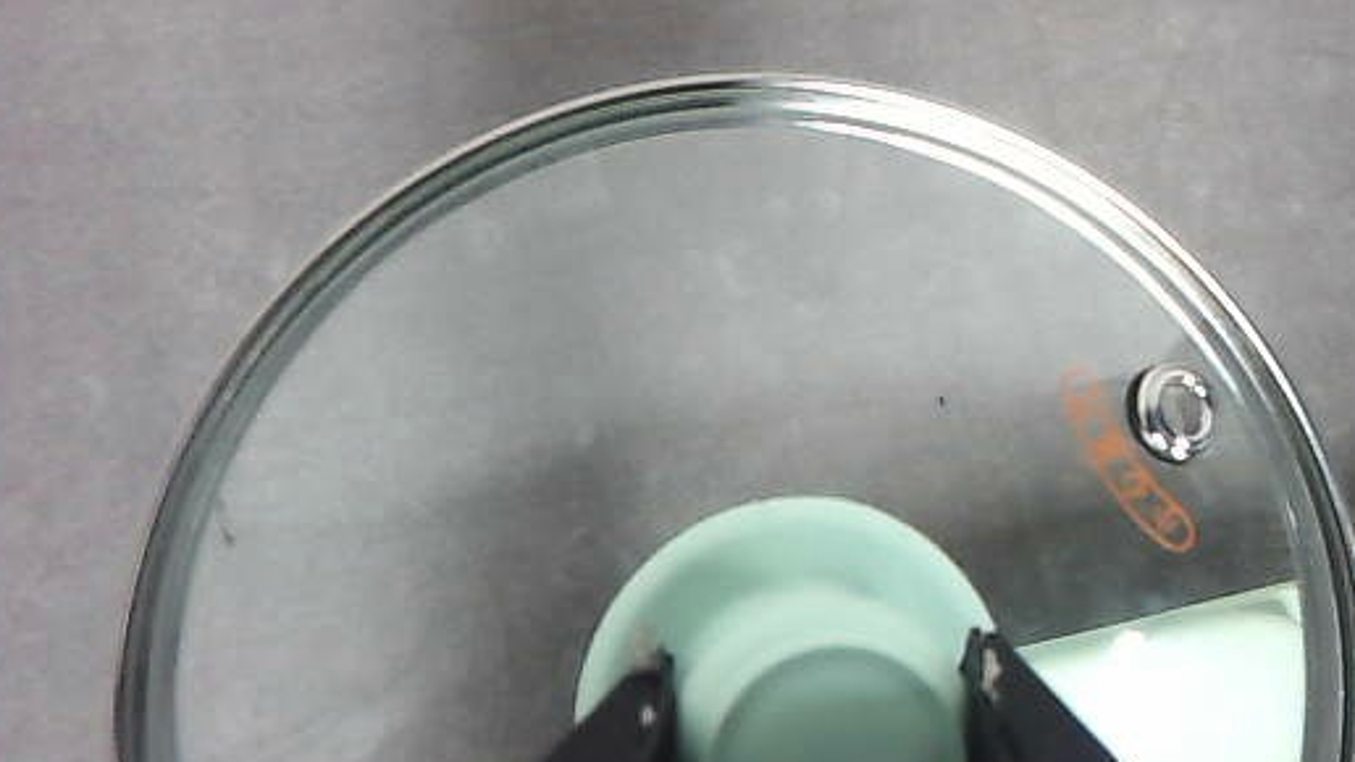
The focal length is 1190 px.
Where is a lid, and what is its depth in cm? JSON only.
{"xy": [673, 303], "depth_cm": 39.4}
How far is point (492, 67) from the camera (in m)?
0.41
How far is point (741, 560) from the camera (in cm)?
12.1
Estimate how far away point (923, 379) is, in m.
0.41
